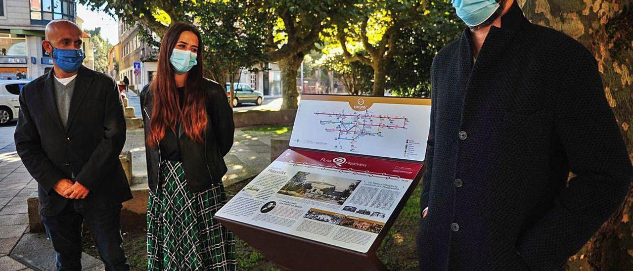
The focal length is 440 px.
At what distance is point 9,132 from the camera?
13070mm

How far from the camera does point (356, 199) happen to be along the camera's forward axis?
2092 mm

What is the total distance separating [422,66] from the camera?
1627cm

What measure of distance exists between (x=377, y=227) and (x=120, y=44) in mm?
70246

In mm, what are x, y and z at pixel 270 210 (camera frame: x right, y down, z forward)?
(-219, 359, 2129)

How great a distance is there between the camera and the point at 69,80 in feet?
10.1

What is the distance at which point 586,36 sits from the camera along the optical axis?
7.48 feet

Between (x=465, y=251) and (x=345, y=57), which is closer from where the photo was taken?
(x=465, y=251)

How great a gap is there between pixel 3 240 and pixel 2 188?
2.58 metres

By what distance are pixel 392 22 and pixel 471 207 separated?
49.4 ft

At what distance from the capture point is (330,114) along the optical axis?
8.59ft

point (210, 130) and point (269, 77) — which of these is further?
point (269, 77)

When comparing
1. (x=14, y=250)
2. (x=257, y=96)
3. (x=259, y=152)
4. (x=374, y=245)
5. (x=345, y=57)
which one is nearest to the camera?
(x=374, y=245)

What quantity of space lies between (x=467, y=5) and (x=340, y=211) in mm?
1016

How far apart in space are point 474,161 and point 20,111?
3098 millimetres

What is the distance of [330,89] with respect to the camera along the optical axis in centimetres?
6138

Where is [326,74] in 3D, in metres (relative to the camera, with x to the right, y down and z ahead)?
(1.33, -8.34, 61.22)

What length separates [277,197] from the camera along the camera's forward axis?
7.28 feet

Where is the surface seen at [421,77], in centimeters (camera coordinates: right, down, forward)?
(388, -215, 1644)

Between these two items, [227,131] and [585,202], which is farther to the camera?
[227,131]

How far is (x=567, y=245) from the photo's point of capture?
142 cm

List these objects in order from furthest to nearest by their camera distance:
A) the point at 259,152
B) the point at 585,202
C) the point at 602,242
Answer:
1. the point at 259,152
2. the point at 602,242
3. the point at 585,202

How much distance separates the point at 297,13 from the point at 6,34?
29.9 m
